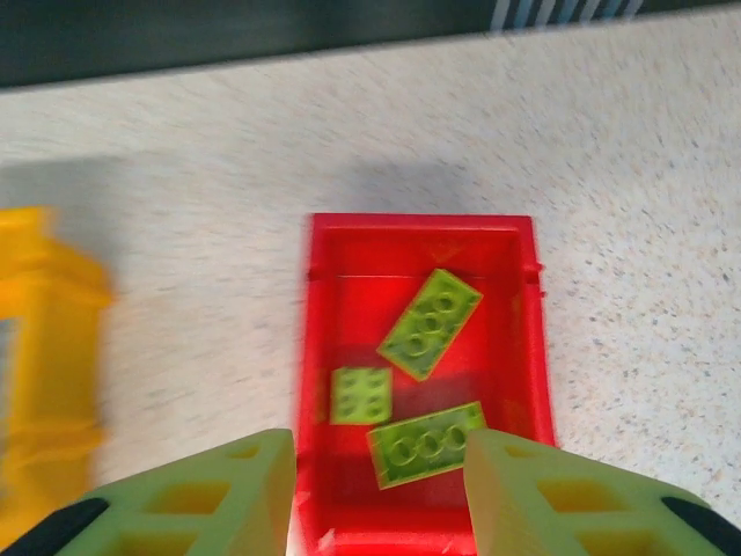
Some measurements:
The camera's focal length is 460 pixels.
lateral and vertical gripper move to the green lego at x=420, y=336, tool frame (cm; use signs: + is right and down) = [2.7, 7.8]
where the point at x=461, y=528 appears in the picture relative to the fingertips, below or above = below
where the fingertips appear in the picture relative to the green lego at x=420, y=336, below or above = below
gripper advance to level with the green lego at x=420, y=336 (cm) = 16.4
